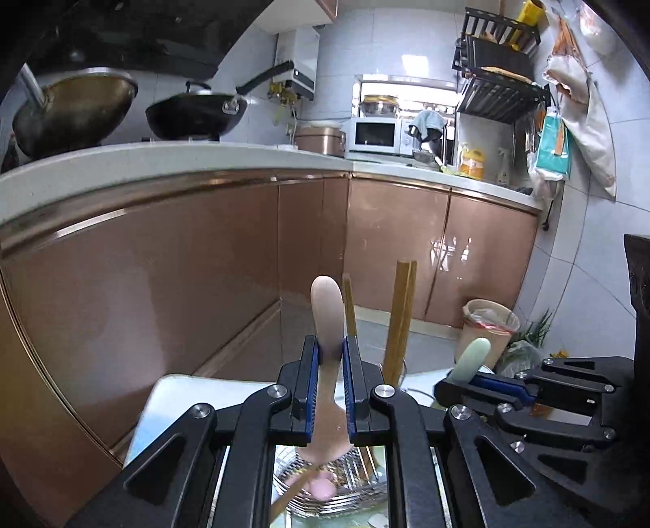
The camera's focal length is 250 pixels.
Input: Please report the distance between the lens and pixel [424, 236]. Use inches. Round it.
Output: 41
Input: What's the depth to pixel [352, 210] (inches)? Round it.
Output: 44
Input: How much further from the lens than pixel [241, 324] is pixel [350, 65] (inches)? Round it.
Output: 28
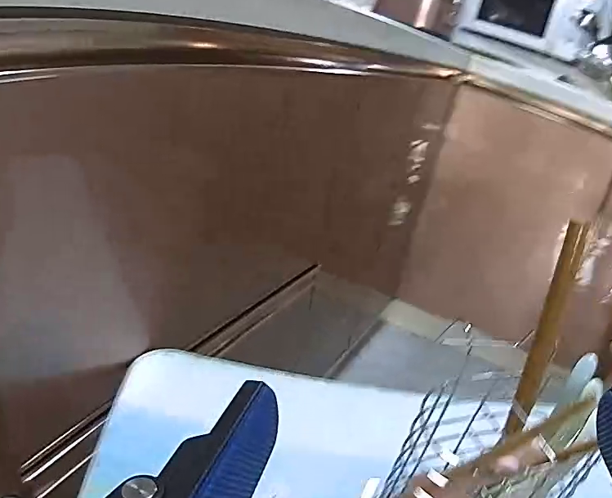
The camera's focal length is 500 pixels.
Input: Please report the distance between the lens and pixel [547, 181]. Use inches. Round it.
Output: 44
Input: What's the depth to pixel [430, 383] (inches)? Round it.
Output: 49
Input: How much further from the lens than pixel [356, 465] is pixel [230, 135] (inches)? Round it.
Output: 3
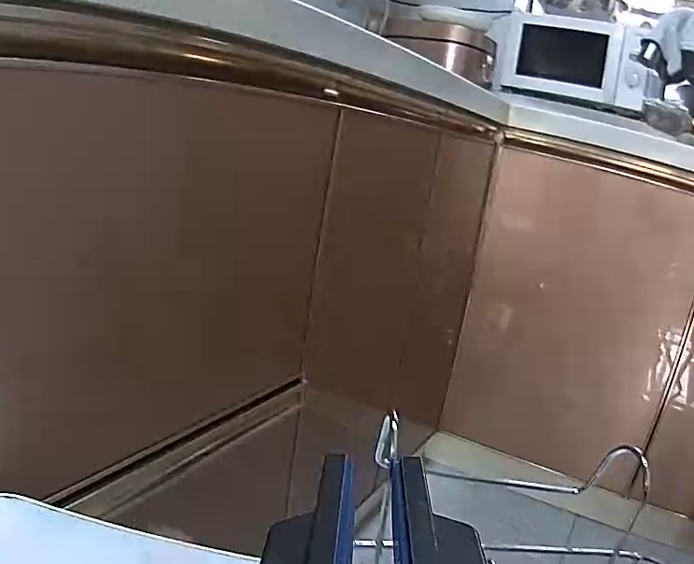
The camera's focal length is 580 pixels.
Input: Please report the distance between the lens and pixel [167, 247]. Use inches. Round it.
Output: 16
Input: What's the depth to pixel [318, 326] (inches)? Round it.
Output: 25
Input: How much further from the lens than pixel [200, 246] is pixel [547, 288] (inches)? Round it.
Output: 24
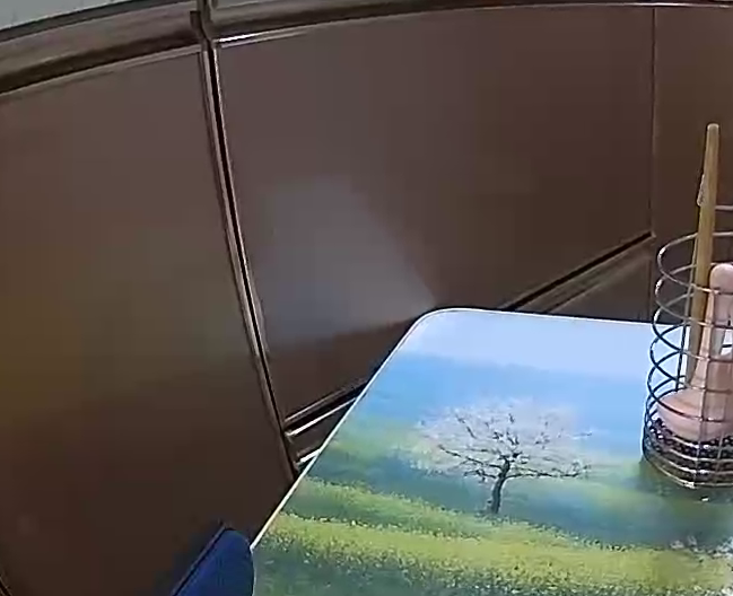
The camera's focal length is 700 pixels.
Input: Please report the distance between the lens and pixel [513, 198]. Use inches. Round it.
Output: 26
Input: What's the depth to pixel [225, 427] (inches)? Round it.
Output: 20
